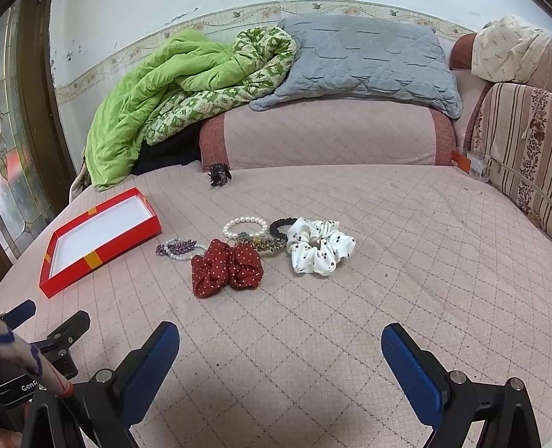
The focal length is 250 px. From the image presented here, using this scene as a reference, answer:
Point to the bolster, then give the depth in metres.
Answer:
[324,137], 0.643 metres

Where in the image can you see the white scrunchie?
(317, 245)

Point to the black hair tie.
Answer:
[279,225]

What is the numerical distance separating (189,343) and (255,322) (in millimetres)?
73

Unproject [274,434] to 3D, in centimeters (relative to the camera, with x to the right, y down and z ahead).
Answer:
(-0.2, 15.7, 13.4)

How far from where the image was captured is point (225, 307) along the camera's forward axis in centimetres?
26.0

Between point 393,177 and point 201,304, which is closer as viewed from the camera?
point 201,304

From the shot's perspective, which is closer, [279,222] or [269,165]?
[279,222]

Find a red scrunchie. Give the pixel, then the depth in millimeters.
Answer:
(226, 268), 275 millimeters

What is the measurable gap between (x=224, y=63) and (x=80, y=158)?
0.984 meters

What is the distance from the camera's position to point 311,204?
1.460 ft

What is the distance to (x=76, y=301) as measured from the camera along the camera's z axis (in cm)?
27.0

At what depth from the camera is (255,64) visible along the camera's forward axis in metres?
0.598

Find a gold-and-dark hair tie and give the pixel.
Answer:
(261, 243)

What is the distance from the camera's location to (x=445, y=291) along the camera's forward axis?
0.238 metres

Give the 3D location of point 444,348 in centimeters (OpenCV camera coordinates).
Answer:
(16.8, 11.8, 17.5)

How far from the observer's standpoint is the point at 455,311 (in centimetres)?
20.9

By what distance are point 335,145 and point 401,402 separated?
628mm

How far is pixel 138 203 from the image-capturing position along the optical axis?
53.2 centimetres

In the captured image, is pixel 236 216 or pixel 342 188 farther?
pixel 342 188

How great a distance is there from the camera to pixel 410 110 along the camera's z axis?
0.605m

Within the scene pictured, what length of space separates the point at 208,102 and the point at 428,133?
0.653 metres
